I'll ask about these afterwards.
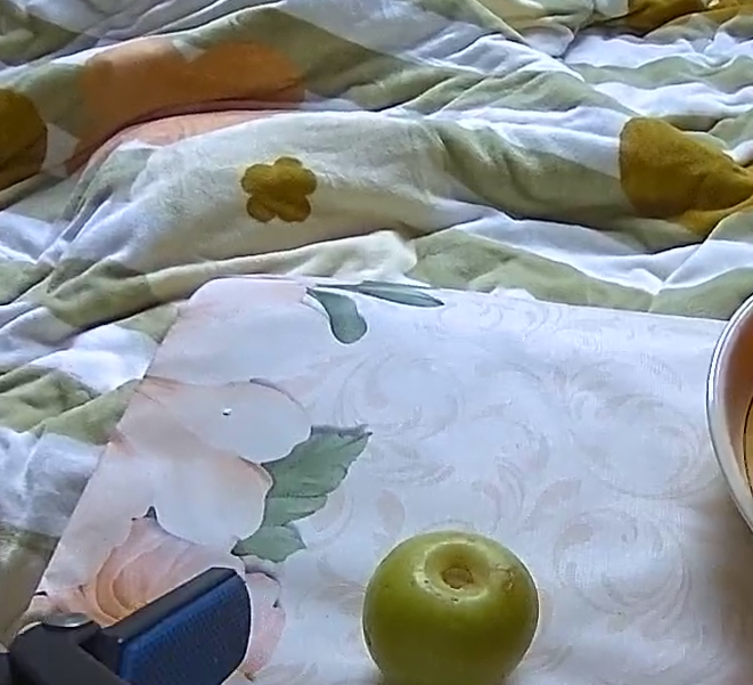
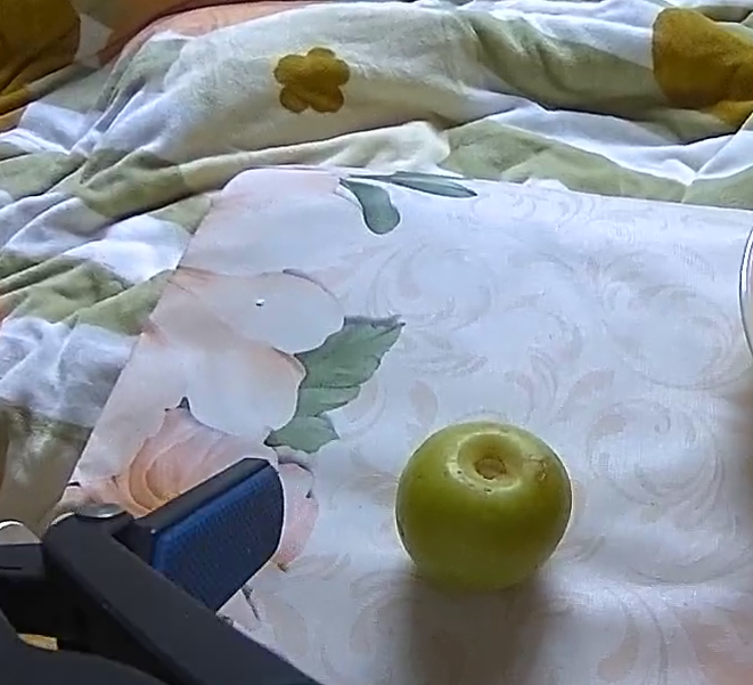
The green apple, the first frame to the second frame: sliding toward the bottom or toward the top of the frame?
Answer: Toward the top
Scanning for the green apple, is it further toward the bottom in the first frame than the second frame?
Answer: Yes
